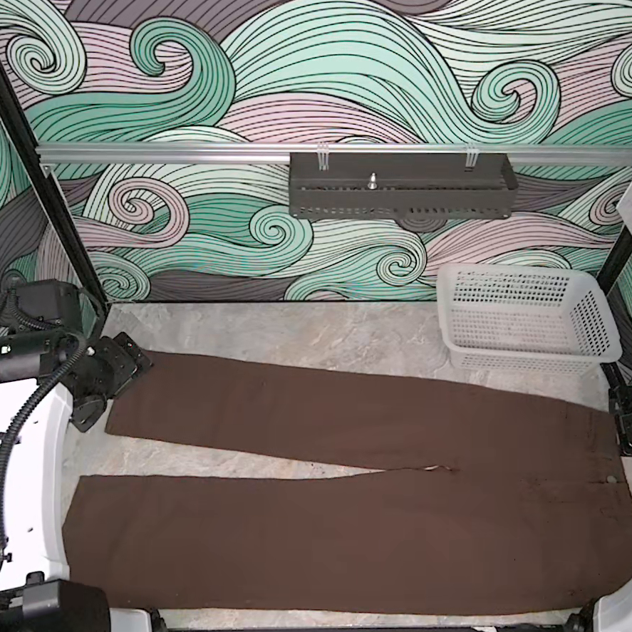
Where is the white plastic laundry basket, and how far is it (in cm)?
(493, 320), 121.6 cm
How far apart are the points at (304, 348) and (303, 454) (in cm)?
27.6
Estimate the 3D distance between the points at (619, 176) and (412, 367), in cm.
56.9
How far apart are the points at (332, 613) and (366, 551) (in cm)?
11.3
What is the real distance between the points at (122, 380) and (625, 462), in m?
0.913
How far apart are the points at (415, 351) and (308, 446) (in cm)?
33.7
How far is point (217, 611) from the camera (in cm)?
80.8
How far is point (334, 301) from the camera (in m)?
1.269
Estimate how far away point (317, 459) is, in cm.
98.6
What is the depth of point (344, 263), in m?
1.217
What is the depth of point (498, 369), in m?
1.102
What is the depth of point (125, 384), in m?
0.673
